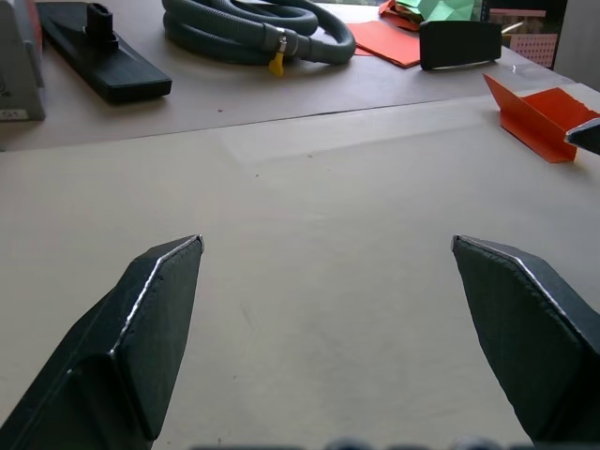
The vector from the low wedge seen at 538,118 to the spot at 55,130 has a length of 403 millimeters.
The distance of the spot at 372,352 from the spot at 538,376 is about 97 millimeters.
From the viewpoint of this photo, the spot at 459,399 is 147 millimeters away.
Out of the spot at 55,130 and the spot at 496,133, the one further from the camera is the spot at 496,133.
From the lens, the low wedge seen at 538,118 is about 348 millimeters away.
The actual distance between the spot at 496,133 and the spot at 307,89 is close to 183 millimeters.
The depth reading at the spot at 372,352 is 158 millimeters.
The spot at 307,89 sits 343 millimeters from the camera.
